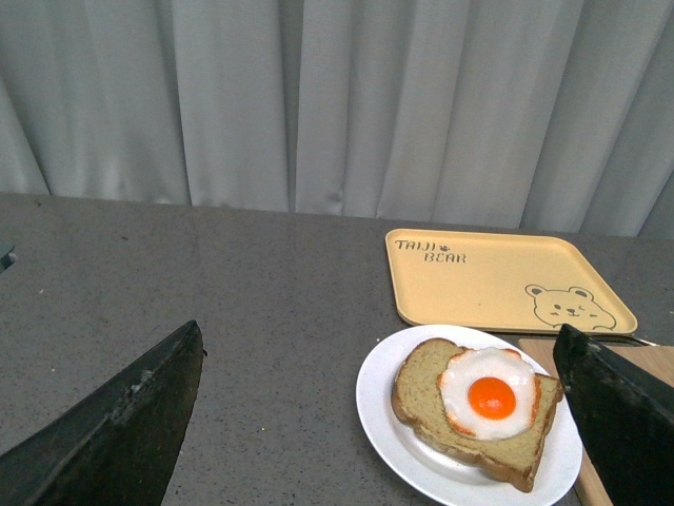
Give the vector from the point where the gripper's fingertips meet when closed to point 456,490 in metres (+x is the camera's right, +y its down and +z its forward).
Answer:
(0.083, 0.161, 0.223)

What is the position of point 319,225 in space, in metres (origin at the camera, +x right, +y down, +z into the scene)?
(-0.028, -0.058, 0.721)

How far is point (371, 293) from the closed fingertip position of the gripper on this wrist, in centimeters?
46.8

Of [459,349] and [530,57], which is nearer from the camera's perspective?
[459,349]

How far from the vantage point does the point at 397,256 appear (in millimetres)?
645

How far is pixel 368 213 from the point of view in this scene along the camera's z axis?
2.470 feet

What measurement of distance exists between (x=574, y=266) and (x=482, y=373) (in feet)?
1.259

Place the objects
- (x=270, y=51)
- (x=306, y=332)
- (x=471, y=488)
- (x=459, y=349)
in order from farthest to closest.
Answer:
(x=270, y=51)
(x=306, y=332)
(x=459, y=349)
(x=471, y=488)

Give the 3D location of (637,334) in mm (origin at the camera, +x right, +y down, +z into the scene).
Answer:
(382, 95, 528)

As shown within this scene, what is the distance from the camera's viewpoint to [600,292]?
0.597 meters

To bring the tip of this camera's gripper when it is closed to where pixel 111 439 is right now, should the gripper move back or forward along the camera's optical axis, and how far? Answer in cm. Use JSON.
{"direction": "back", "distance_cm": 3.7}

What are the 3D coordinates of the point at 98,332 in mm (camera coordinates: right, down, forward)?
(-271, 83, 476)

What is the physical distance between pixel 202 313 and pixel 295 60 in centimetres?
38.6

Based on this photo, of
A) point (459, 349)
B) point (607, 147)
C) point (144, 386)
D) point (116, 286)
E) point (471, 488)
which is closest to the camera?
point (144, 386)

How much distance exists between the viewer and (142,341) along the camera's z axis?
468 millimetres

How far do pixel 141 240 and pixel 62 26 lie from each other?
0.326 meters

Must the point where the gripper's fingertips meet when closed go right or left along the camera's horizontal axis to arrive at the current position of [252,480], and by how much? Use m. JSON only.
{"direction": "left", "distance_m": 0.079}

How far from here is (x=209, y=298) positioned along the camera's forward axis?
1.763ft

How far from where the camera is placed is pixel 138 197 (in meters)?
0.756

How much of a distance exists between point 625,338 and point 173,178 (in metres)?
0.725

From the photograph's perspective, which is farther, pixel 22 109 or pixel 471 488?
pixel 22 109

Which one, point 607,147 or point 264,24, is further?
point 607,147

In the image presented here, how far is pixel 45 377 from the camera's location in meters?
0.418

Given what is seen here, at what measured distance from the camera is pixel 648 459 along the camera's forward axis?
73mm

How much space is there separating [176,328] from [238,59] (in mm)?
389

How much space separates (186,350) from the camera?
87mm

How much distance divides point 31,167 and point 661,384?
0.901 meters
